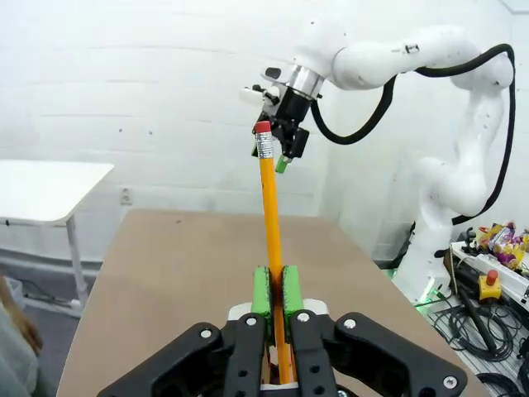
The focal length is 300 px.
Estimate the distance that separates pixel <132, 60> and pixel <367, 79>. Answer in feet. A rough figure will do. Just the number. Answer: 4
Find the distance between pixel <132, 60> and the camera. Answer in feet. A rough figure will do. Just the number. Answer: 4
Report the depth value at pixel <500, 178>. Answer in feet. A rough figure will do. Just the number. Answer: 2
